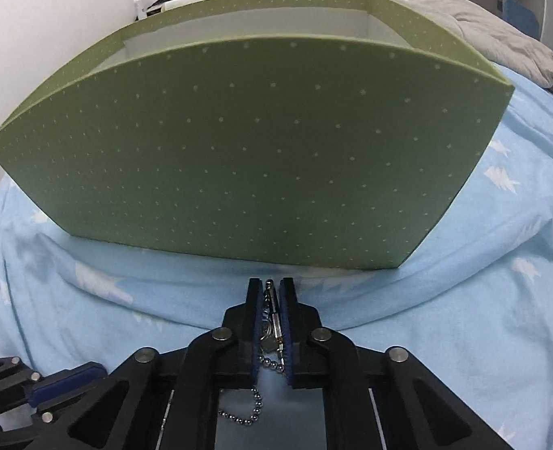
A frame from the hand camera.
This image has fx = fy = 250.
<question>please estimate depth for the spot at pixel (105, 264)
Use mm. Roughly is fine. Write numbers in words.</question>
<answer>one hundred thirty-five millimetres</answer>
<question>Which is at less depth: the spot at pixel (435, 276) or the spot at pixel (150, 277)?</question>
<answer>the spot at pixel (435, 276)</answer>
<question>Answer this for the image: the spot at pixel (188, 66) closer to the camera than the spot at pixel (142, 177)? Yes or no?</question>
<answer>yes</answer>
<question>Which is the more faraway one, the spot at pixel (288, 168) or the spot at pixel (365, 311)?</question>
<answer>the spot at pixel (365, 311)</answer>
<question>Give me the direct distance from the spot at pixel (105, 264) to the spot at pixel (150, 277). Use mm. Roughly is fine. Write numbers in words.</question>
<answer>forty-one millimetres</answer>
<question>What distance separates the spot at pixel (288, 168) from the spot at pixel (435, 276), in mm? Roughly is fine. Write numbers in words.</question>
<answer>ninety-one millimetres</answer>
